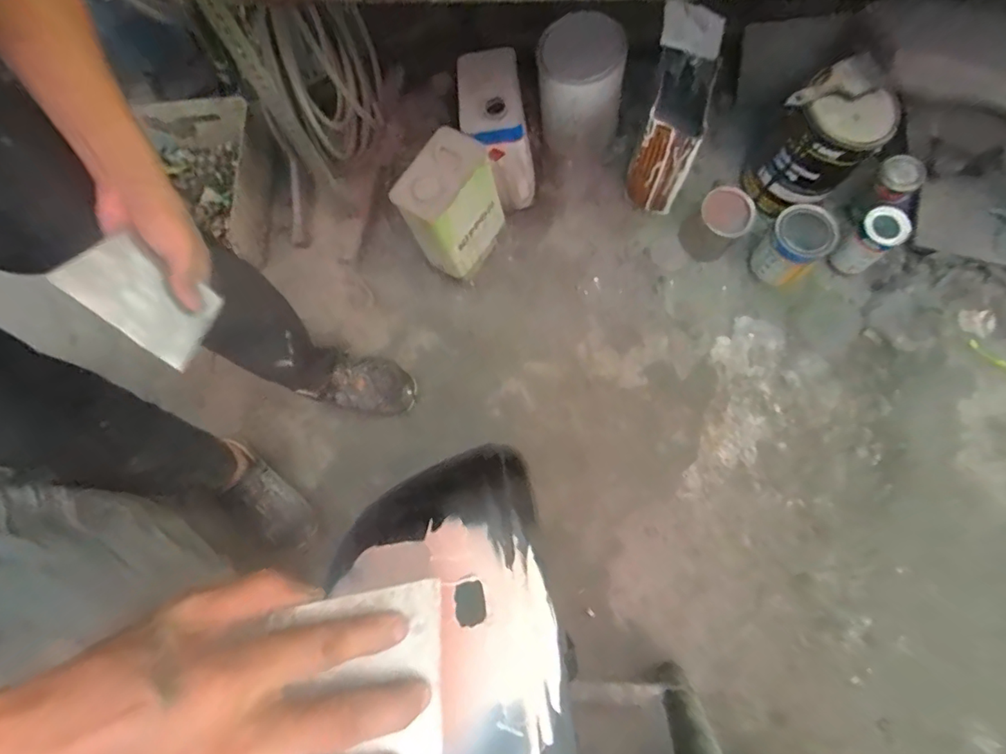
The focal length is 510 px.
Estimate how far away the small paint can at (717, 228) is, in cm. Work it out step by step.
Edge pixels: (687, 253), (747, 194)
Physical size ~ 16.1 cm
Apparent size = sqrt((747 - 687)**2 + (253 - 194)**2) = 84 px
Depth = focal length * physical size / apparent size = 510 * 16.1 / 84 = 97.8 cm
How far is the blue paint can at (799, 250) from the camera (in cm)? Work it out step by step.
Edge pixels: (752, 274), (829, 212)
Physical size ~ 18.3 cm
Apparent size = sqrt((829 - 752)**2 + (274 - 212)**2) = 99 px
Depth = focal length * physical size / apparent size = 510 * 18.3 / 99 = 94.3 cm
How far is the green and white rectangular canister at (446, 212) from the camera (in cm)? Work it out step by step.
Edge pixels: (488, 154), (417, 244)
Physical size ~ 21.0 cm
Apparent size = sqrt((488 - 417)**2 + (244 - 154)**2) = 115 px
Depth = focal length * physical size / apparent size = 510 * 21.0 / 115 = 93.1 cm
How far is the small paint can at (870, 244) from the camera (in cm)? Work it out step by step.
Edge pixels: (830, 266), (906, 213)
Physical size ~ 17.4 cm
Apparent size = sqrt((906 - 830)**2 + (266 - 213)**2) = 93 px
Depth = focal length * physical size / apparent size = 510 * 17.4 / 93 = 95.4 cm
